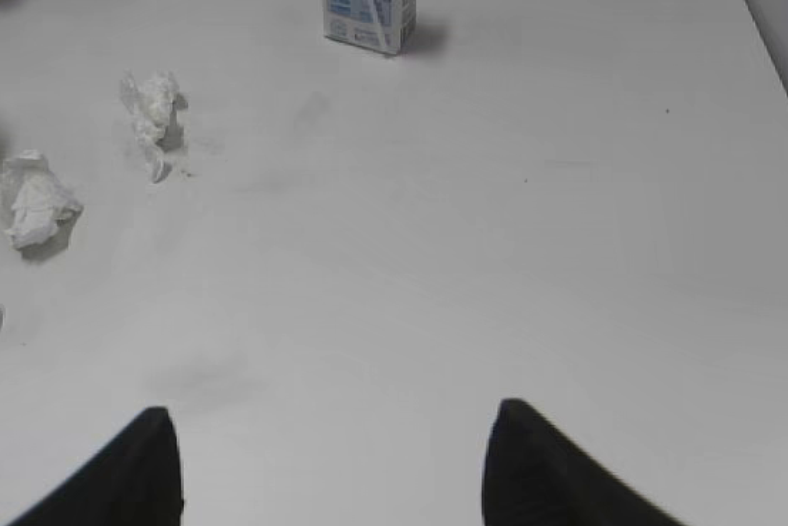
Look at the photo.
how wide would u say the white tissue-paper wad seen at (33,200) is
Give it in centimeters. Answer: around 3.9 centimeters
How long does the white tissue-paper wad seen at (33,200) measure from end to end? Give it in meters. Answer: around 0.054 meters
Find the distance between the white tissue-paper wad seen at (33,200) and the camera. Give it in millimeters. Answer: around 429 millimeters
